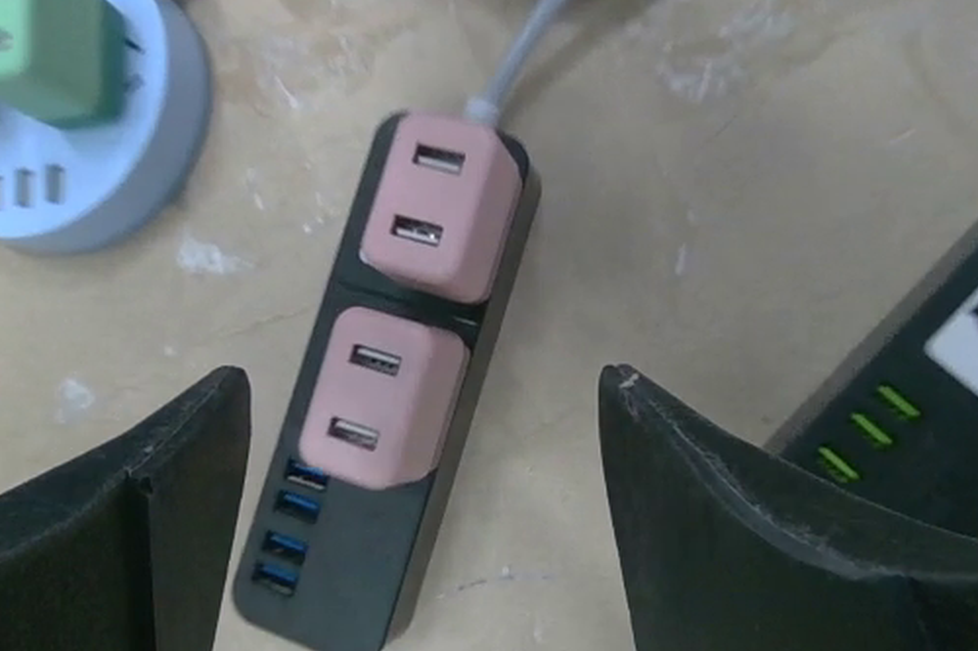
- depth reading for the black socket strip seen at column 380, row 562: 24 cm
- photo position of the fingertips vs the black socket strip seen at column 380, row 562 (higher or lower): Higher
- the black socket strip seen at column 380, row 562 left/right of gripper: Left
